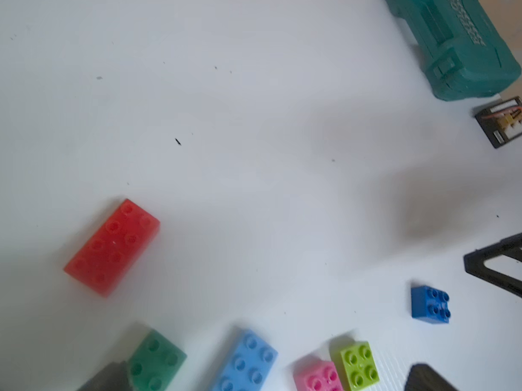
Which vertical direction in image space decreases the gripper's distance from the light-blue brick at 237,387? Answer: down
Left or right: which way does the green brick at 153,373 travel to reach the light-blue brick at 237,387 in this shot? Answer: right
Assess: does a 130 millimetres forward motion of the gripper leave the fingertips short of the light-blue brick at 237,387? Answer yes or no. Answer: no
